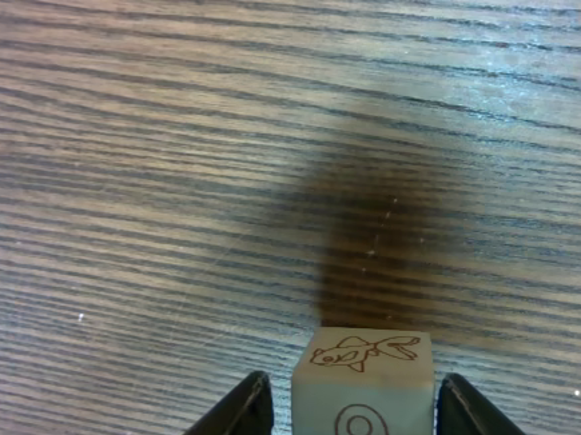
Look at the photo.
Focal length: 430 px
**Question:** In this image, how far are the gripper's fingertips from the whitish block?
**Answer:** 0.007m

